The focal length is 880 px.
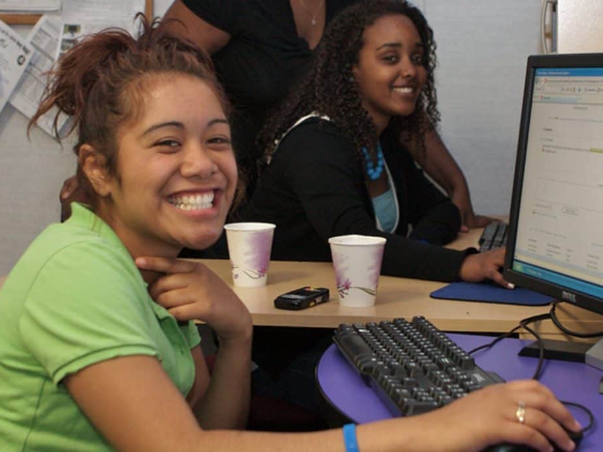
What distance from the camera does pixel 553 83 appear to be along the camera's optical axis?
4.27 ft

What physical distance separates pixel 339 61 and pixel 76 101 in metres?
1.14

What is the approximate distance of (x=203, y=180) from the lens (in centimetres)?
110

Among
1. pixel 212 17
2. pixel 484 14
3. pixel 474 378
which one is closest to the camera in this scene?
pixel 474 378

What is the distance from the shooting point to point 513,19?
2949 millimetres

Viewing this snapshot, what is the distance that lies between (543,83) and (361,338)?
1.58 ft

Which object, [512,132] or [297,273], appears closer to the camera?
[297,273]

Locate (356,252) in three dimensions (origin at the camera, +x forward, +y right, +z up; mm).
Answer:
(1565, 99, -48)

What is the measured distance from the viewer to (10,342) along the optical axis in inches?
38.4

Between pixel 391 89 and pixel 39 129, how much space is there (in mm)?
1478

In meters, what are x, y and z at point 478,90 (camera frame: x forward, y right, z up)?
(3.01, 0.61, 0.46)

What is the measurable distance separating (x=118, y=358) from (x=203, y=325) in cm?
157

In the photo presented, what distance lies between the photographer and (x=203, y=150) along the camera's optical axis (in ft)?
3.59

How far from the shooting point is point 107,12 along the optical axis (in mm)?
3010

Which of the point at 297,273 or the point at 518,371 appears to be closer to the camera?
the point at 518,371

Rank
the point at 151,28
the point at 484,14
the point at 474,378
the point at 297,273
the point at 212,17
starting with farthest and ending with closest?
the point at 484,14
the point at 212,17
the point at 297,273
the point at 151,28
the point at 474,378

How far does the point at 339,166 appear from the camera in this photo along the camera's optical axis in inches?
77.0

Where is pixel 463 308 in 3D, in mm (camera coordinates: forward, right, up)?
(1565, 289, -147)

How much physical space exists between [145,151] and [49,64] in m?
2.17

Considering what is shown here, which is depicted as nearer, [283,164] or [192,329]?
[192,329]

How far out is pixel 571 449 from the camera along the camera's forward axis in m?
0.88

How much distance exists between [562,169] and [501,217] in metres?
1.56

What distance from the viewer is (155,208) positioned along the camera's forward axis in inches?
42.5
